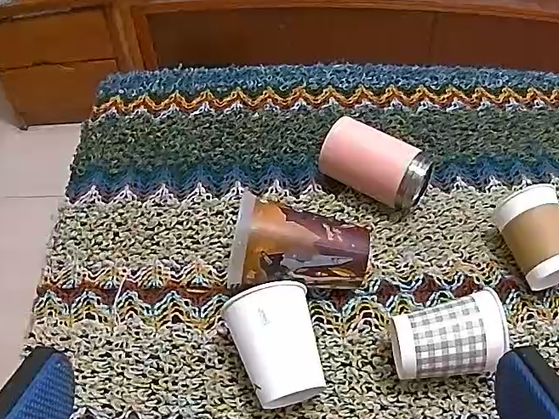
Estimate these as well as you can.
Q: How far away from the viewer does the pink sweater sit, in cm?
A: no pink sweater visible
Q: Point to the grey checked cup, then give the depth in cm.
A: 450,336, 37.4 centimeters
